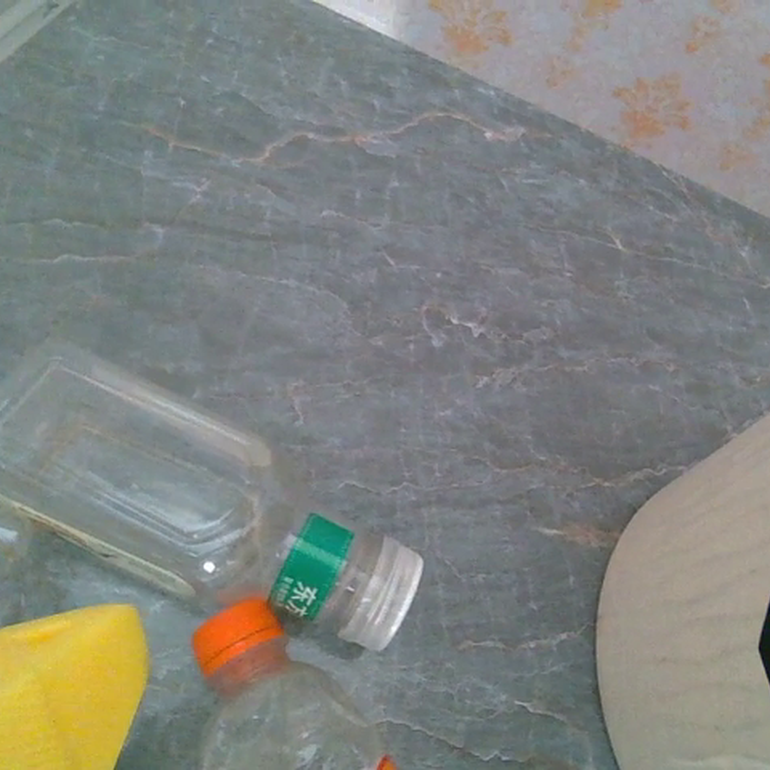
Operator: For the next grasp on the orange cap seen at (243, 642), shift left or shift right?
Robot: left
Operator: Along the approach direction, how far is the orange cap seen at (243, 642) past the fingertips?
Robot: 8.8 centimeters
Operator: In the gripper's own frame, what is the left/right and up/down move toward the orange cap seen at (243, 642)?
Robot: 7.2 centimeters left; 10.4 centimeters down
